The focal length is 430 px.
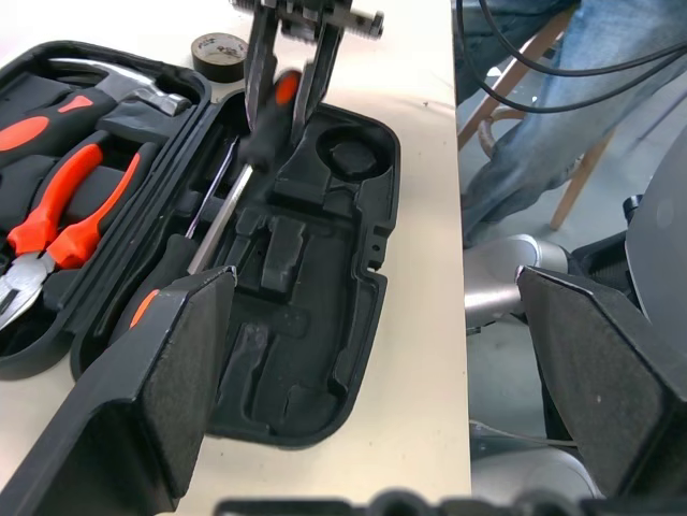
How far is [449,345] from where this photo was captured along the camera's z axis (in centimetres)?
24.7

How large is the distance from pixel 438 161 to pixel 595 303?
0.269 meters

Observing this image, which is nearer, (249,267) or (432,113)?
(249,267)

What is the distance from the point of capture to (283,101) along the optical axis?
0.835 ft

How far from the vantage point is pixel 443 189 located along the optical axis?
0.313 meters

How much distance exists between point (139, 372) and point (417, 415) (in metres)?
0.186

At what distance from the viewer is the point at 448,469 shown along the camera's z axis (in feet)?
0.694

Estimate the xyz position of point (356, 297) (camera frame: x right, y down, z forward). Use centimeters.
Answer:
(0.6, 2.0, 23.6)

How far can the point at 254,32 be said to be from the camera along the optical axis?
0.227 m

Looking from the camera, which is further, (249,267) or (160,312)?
(249,267)

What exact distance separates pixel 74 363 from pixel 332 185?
172mm

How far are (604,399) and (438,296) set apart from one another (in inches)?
7.60

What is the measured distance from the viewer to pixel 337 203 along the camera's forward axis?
0.899 ft

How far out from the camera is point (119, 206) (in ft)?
0.779

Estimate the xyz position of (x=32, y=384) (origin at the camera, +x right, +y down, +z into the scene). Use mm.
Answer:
(-142, 56, 190)

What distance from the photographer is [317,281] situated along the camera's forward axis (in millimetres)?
250

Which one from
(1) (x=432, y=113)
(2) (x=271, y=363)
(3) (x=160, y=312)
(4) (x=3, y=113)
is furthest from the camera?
(1) (x=432, y=113)

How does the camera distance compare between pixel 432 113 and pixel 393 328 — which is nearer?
pixel 393 328

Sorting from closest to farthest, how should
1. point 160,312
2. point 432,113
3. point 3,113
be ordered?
1. point 160,312
2. point 3,113
3. point 432,113

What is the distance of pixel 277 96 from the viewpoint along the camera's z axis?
0.254 meters

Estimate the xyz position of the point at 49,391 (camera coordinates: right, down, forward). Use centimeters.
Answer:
(-13.3, 5.9, 18.9)

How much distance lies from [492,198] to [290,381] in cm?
92.0

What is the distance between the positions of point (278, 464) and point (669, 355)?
0.559ft
